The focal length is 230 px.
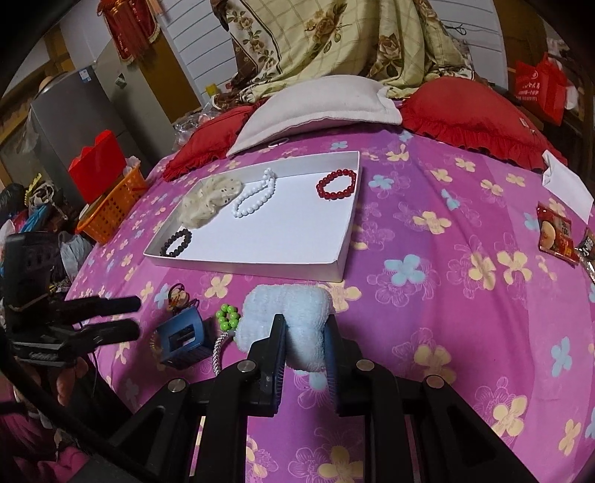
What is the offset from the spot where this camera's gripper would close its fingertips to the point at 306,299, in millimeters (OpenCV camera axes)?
(2, -18, -11)

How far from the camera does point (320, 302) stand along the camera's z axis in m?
0.114

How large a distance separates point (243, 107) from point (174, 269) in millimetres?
587

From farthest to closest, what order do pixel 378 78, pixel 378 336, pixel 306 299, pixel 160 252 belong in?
pixel 378 78 > pixel 160 252 > pixel 378 336 > pixel 306 299

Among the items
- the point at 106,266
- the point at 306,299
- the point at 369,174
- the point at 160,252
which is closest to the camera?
the point at 306,299

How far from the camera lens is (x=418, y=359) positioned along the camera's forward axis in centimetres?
14.1

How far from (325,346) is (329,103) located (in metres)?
0.479

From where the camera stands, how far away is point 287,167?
0.361m

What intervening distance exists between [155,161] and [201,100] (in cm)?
74.0

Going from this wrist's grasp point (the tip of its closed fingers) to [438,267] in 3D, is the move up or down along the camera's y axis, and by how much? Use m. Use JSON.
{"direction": "up", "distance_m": 0.033}

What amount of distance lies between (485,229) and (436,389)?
224mm

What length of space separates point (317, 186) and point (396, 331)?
0.745ft

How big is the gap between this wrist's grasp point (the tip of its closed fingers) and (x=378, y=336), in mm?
82

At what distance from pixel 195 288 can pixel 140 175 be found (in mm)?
636

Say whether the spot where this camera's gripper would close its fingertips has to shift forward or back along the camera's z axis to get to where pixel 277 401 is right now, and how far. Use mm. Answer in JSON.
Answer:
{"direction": "back", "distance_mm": 62}

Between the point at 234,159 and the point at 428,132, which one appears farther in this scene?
the point at 234,159

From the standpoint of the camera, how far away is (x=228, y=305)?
238 mm

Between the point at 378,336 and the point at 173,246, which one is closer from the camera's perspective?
the point at 378,336

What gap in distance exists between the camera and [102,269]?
460mm

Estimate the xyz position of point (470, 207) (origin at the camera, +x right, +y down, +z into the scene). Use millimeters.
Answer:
(208, -69, 216)

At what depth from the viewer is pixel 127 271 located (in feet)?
1.266

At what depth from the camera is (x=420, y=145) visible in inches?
12.61

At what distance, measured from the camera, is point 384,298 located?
0.193 m

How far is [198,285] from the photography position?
28.2 centimetres

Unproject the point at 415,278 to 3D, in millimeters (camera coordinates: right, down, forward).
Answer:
(104, 13, 186)

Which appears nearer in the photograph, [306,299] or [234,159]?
[306,299]

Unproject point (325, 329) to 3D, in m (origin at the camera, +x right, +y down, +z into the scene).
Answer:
(0.013, 0.032, 0.107)
